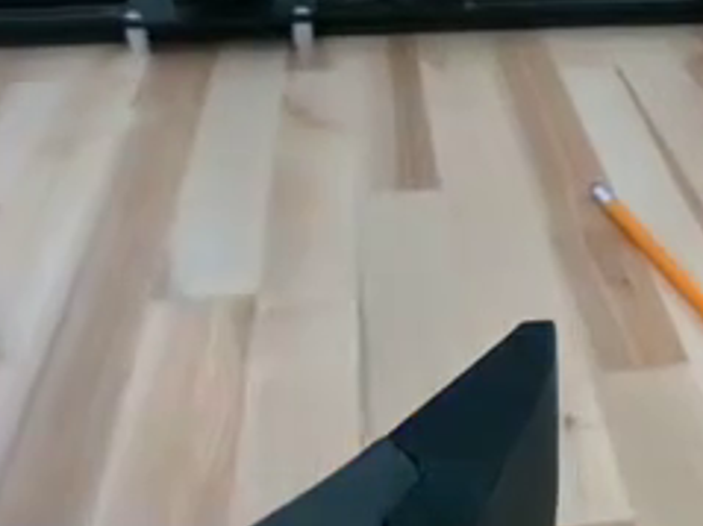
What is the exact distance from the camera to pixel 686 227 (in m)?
0.456

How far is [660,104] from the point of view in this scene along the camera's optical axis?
56.9 cm

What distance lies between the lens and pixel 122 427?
38.1 cm

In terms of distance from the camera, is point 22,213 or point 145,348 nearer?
point 145,348

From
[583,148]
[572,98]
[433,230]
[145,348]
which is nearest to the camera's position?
[145,348]

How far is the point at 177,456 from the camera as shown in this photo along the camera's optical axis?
0.365 metres

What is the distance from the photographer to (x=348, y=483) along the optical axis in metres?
0.072

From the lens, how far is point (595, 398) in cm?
36.6

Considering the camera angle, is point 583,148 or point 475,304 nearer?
point 475,304

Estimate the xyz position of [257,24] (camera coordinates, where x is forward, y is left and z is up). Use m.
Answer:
(0.668, 0.061, 0.161)

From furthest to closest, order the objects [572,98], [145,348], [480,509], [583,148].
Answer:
[572,98], [583,148], [145,348], [480,509]

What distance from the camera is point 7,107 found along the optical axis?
0.610 m

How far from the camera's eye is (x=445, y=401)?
8.5 centimetres

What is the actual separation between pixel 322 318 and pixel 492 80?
0.837ft

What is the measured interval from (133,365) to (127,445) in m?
0.043

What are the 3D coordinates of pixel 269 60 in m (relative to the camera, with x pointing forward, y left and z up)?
(0.651, 0.051, 0.134)

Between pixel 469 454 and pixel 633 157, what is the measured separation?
0.471 m

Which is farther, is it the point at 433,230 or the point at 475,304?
the point at 433,230

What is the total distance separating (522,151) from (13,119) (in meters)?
0.292

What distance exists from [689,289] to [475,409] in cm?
35.5

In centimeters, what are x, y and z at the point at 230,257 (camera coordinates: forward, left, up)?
(46.6, 5.2, 0.3)

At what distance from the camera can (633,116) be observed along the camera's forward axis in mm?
556

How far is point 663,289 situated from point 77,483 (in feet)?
0.802
